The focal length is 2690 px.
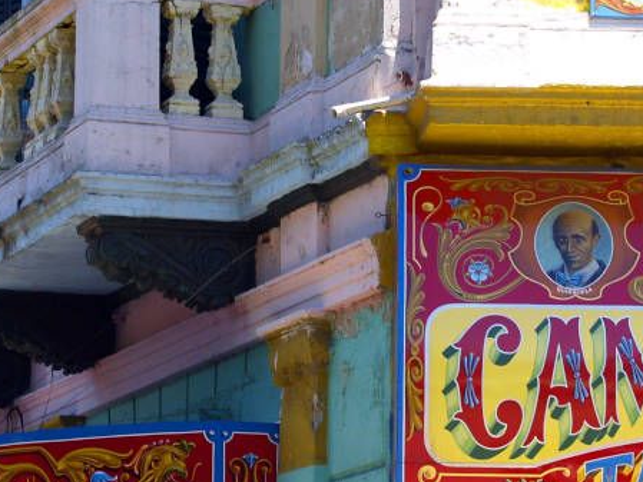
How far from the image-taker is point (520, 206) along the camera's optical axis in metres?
11.1

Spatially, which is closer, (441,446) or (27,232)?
(441,446)

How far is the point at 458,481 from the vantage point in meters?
10.9

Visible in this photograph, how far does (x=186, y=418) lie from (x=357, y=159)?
2.39 metres

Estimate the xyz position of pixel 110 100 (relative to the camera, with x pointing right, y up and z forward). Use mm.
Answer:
(-970, 646, 12461)

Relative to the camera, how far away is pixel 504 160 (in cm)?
1119

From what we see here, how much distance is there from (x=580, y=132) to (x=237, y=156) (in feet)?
7.27

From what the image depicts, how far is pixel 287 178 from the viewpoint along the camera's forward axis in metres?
12.1

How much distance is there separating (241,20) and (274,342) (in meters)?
1.66

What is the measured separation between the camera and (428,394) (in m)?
11.0

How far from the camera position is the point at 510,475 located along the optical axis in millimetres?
10866

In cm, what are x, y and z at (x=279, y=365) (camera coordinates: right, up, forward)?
(-19, -57, 1223)

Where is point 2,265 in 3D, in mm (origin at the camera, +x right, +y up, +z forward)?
(-1573, -120, 13295)

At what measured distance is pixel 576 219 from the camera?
11107 mm

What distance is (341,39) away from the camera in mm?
12027

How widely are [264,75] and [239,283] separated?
0.99 m

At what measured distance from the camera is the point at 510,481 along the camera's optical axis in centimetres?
1086

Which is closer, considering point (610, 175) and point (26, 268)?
point (610, 175)

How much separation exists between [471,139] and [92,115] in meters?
2.13

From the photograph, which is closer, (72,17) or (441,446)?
(441,446)

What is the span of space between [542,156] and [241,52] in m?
2.28
